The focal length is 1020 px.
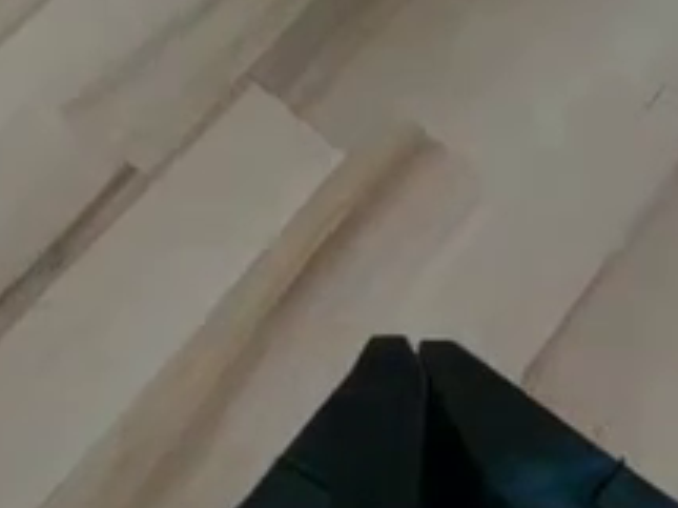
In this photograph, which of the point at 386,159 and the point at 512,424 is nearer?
the point at 512,424

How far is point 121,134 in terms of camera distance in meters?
0.34

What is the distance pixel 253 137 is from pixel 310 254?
4.5 centimetres

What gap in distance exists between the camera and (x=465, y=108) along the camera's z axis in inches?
14.26

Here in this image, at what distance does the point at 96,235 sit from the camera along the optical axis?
330mm

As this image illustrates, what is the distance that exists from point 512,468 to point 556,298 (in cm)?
28.2

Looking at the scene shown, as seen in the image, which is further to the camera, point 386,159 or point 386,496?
point 386,159

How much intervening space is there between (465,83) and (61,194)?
5.72 inches

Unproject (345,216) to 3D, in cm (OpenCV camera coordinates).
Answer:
(0.2, -1.3, 34.6)

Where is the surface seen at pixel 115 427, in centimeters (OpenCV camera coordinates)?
(-6.9, 5.3, 31.7)

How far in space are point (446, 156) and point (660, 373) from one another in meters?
0.10

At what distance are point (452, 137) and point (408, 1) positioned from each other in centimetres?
5.4

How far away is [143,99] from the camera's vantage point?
0.34 m

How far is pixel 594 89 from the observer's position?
37.2cm

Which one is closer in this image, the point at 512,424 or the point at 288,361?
the point at 512,424

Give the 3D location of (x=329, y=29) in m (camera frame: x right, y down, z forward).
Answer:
(-0.003, -0.080, 0.361)

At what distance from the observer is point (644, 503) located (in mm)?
71

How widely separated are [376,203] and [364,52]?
0.184 ft

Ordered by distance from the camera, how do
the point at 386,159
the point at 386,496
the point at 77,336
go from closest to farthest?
the point at 386,496
the point at 77,336
the point at 386,159

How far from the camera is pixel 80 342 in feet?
1.05

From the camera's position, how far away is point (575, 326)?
35.0cm

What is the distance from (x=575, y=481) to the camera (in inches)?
2.89

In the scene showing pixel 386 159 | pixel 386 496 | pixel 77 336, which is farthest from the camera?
pixel 386 159
